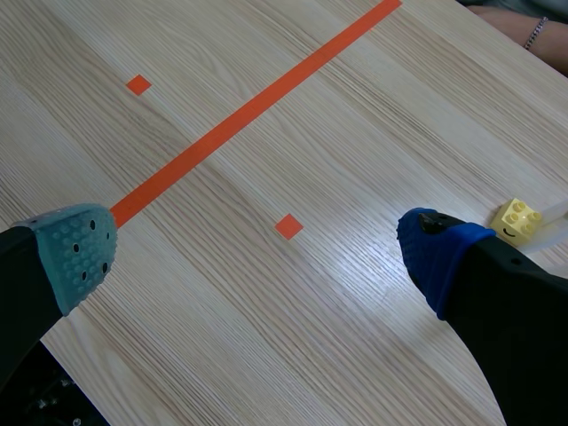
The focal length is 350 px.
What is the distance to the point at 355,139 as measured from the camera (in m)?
0.373

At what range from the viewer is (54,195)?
0.310m

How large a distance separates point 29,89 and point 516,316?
17.24 inches

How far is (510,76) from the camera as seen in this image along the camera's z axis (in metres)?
0.436

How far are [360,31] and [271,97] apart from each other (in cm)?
15.8

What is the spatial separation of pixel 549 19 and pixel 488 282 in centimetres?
62.1

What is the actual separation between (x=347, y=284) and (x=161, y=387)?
17.4 cm

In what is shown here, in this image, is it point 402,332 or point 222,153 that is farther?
point 222,153

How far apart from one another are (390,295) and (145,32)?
38.6cm

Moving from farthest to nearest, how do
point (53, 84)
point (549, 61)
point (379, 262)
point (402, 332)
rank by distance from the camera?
point (549, 61) > point (53, 84) > point (379, 262) > point (402, 332)

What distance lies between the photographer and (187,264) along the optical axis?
30.3cm

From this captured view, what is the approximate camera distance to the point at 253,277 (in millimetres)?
307

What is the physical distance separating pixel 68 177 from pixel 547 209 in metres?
0.463

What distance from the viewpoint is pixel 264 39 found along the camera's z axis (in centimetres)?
40.7

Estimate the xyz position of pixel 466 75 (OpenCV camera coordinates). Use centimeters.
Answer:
(22.0, -16.8, 42.7)

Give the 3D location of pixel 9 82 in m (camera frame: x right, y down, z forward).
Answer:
(-0.282, -0.130, 0.345)

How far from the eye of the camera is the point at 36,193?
30.9 centimetres

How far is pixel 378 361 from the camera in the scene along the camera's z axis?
0.967 ft

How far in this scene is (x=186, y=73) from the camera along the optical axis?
37.6 centimetres

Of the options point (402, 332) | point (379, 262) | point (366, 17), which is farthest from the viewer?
point (366, 17)

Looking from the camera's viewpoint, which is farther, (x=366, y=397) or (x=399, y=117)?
(x=399, y=117)

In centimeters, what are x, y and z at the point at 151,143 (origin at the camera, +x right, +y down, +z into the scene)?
(-13.6, -6.7, 34.1)

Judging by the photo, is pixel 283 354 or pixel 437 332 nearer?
pixel 283 354
